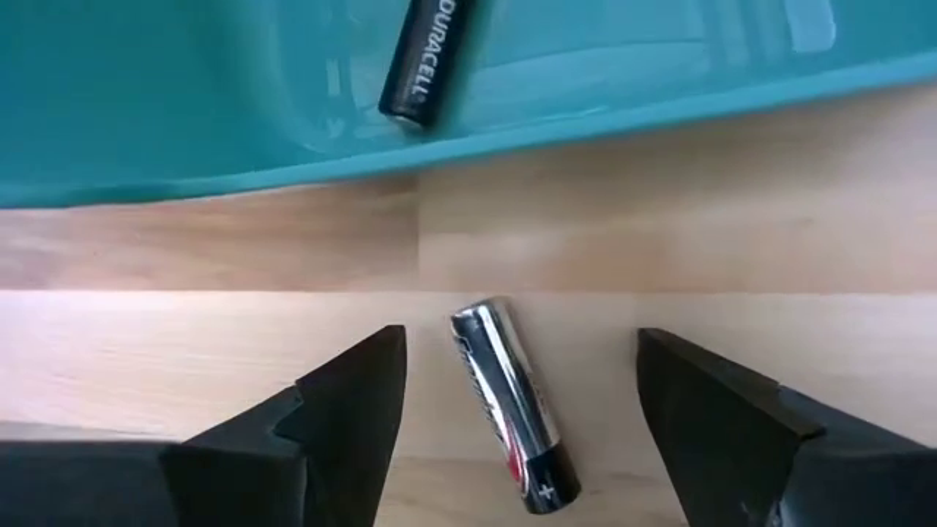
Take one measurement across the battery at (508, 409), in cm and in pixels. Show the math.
Actual size ~ 1.4 cm
Edge pixels: (488, 418), (541, 396)
Size in pixels = sqrt((541 - 488)**2 + (418 - 396)**2) = 57 px
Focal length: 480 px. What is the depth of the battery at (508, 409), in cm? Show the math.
Distance from the camera = focal length * actual size / size in pixels = 480 * 1.4 / 57 = 11.8 cm
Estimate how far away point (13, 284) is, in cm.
15.6
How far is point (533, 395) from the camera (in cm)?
11.2
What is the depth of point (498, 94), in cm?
11.5
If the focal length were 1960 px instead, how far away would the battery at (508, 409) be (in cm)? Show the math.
Distance from the camera = focal length * actual size / size in pixels = 1960 * 1.4 / 57 = 48.1 cm
